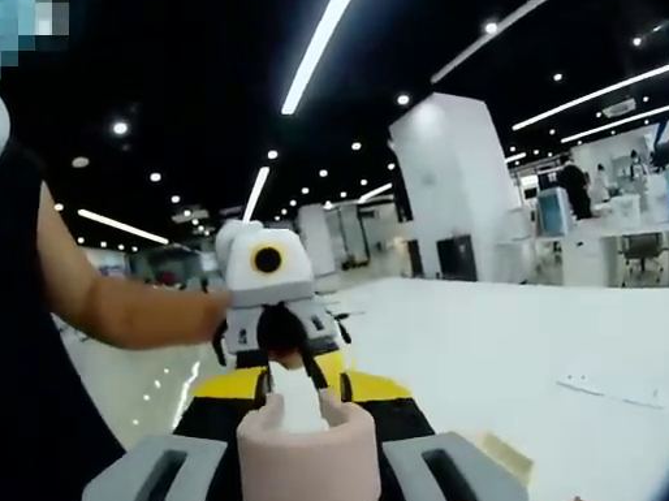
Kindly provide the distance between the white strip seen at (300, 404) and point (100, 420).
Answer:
495 mm
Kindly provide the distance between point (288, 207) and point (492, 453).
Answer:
5569 mm
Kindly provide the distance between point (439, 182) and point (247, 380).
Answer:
3328 mm
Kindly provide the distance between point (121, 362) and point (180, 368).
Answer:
1280 mm
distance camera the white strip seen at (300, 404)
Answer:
600 mm
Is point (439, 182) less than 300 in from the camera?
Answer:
yes
